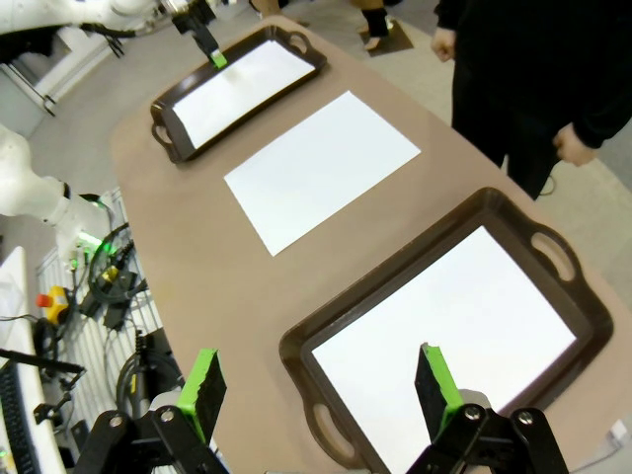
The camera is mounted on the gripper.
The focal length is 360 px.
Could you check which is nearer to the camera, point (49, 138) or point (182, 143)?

Point (182, 143) sits closer.

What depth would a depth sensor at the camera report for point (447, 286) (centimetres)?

46 cm or so.

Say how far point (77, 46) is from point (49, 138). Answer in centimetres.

I get 108 cm.

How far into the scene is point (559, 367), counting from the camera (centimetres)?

Approximately 37 cm.

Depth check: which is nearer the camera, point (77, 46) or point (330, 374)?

Point (330, 374), I think.

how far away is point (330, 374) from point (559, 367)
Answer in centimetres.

They're about 31 cm apart.

